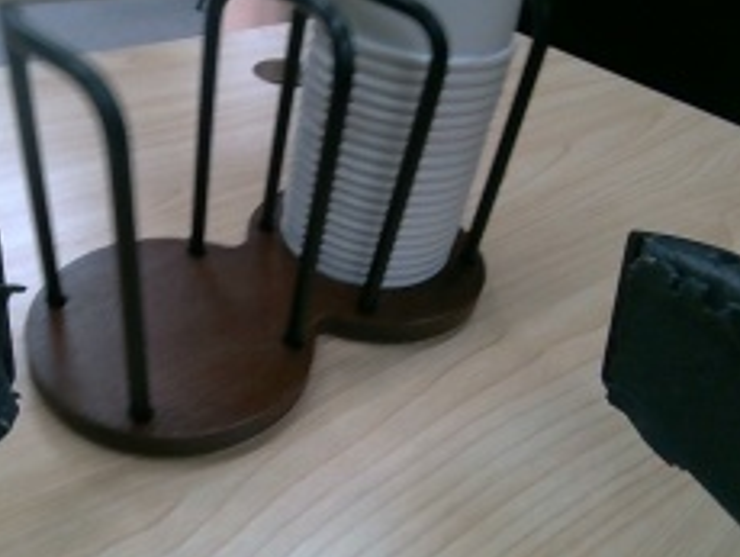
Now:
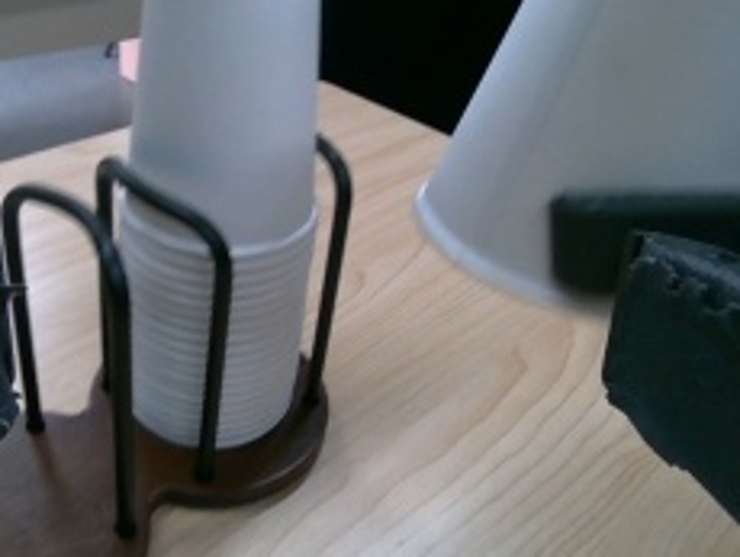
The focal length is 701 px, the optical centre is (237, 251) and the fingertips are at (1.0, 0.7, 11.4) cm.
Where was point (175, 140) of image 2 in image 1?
out of view
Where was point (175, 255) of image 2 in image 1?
[378, 63]
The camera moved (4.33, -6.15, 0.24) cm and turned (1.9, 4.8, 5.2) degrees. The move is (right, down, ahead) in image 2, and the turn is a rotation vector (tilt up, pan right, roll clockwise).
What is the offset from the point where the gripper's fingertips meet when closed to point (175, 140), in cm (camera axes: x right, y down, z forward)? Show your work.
In image 1: out of view, so can't triangulate
Depth by eye ≈ 22.3 cm
Right of the camera = (x − centre x) × depth / focal length = (175 − 237) × 22.3 / 701 = -2.0 cm
Down from the camera = (y − centre y) × depth / focal length = (140 − 251) × 22.3 / 701 = -3.5 cm
Offset = (right, down, depth) − fingertips = (-2.0, -3.5, 22.3) − (1.0, 0.7, 11.4) = (-3.0, -4.2, 10.9) cm
Is that point where the fingertips would close? no
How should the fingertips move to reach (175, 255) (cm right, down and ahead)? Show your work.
In image 1: (378, 63)
Lens distortion: small
Corrected for the turn = (378, 63) rotated by (-1.9, -4.8, -5.2) degrees = (301, 81)
Disparity in y = 81 − 255 = -174 px
Pixels from centre = 81 − 251 = -170 px
Depth = (focal length × move down − pixels from centre × move ahead) / disparity = (701 × (-6.15) − (-170) × 0.24) / (-174) = (-4311.15 − (-40.8)) / (-174) = -4270.35 / (-174) = 24.5 cm
Right of the camera = (x − centre x) × depth / focal length = (175 − 237) × 24.5 / 701 = -2.2 cm
Down from the camera = (y − centre y) × depth / focal length = (255 − 251) × 24.5 / 701 = 0.1 cm
Offset = (right, down, depth) − fingertips = (-2.2, 0.1, 24.5) − (1.0, 0.7, 11.4) = (-3.2, -0.6, 13.1) cm
Is that point where the fingertips would close? no
